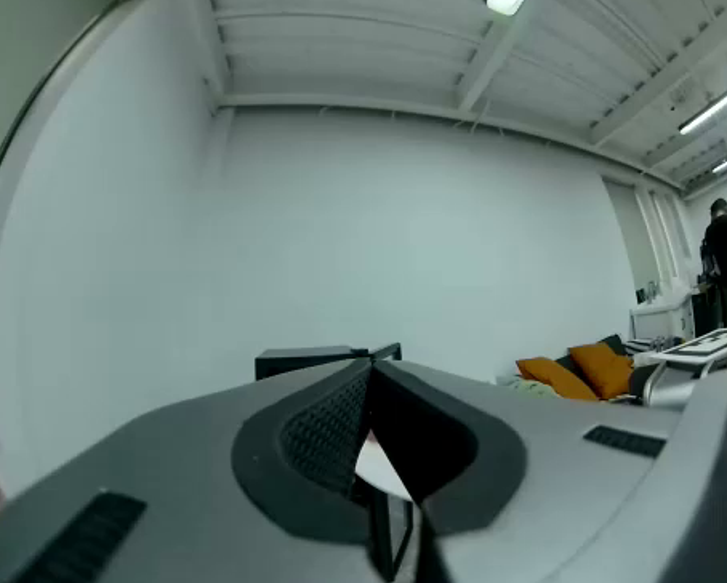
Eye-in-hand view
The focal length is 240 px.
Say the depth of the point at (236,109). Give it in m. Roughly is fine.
~1.39m
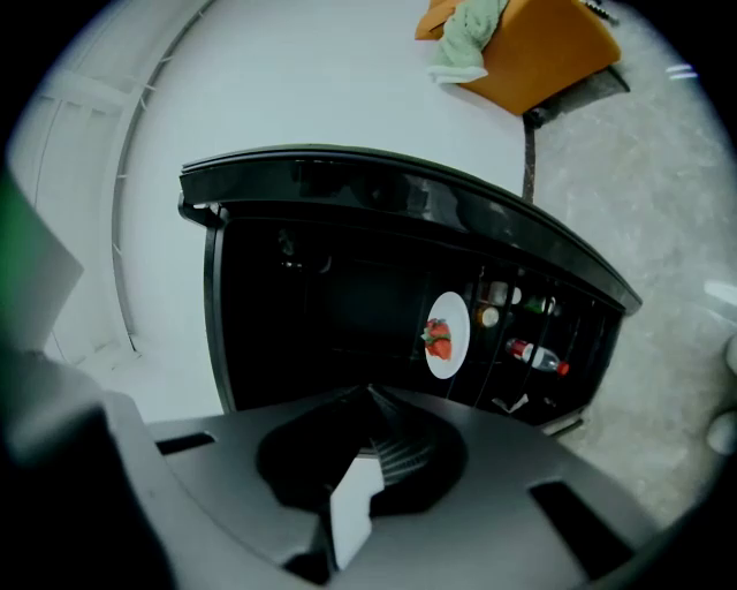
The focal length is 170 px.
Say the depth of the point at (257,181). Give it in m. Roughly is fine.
~0.12m
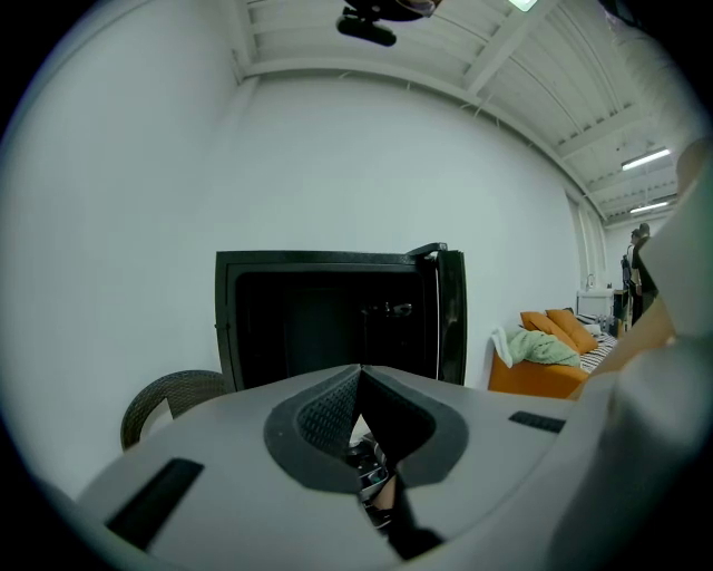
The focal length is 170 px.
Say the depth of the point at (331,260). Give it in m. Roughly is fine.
~0.25m
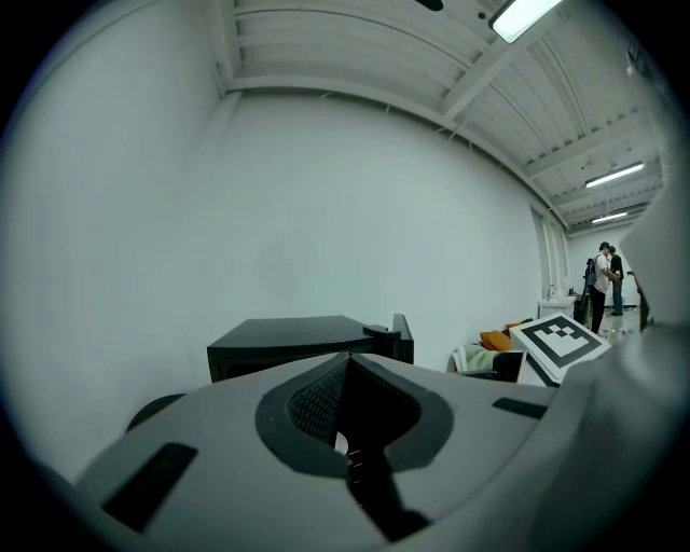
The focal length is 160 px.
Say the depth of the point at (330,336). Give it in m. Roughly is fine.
~0.34m
